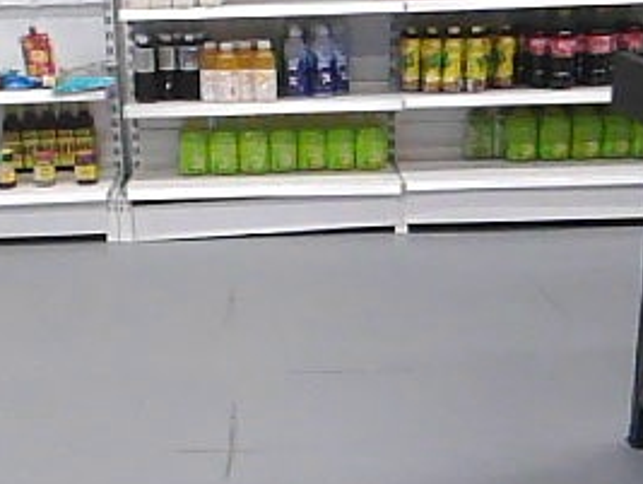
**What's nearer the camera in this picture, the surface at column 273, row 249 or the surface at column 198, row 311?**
the surface at column 198, row 311

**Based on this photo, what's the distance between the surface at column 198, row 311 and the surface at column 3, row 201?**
approx. 0.95 m

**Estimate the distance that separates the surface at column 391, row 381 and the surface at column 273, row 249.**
approx. 1.12 m

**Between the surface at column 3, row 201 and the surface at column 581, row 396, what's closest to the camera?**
the surface at column 581, row 396

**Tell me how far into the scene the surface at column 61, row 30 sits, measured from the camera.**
approx. 3.97 m

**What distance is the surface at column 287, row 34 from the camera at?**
approx. 3.84 m

